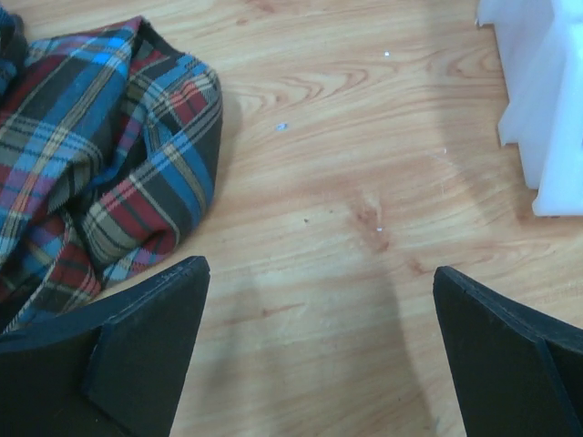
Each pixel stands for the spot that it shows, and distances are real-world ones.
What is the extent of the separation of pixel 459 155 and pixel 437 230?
47mm

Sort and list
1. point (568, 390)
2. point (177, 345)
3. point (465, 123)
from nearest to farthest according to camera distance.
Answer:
point (568, 390) → point (177, 345) → point (465, 123)

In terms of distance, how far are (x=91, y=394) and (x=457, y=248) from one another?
163mm

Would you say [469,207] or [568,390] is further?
[469,207]

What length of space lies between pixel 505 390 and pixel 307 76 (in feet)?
0.679

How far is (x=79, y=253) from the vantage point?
192mm

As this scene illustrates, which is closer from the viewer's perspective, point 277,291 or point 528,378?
point 528,378

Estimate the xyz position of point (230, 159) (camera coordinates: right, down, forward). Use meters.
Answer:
(-0.034, -0.033, 0.228)

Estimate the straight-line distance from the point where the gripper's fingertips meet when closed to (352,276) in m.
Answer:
0.046

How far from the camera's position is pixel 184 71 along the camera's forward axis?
0.222m

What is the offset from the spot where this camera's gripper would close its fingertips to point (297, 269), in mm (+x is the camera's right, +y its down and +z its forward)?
(-8, 5, 47)

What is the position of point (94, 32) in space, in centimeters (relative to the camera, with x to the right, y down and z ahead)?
(-10.6, -10.0, 22.0)

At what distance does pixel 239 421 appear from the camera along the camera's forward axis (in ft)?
0.564

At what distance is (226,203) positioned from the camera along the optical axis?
0.711 ft

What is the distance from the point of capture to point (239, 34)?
0.881ft

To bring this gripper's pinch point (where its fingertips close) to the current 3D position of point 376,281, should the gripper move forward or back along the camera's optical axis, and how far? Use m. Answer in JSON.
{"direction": "forward", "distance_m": 0.038}

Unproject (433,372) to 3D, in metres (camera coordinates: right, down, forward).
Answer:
(0.062, 0.068, 0.167)

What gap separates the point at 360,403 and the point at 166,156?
0.141 m

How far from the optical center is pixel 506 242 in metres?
0.184

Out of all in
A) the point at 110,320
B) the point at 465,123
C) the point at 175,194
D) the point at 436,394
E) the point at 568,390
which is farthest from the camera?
the point at 465,123

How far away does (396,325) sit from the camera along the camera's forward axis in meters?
0.177

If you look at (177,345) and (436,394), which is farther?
(436,394)

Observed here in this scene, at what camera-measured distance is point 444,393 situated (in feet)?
0.534

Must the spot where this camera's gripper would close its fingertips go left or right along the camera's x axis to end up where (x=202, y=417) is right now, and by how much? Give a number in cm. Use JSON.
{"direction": "left", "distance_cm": 5.0}

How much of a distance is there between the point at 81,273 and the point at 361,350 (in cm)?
13.6

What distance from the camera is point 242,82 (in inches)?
9.87

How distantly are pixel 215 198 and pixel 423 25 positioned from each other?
17.3 cm
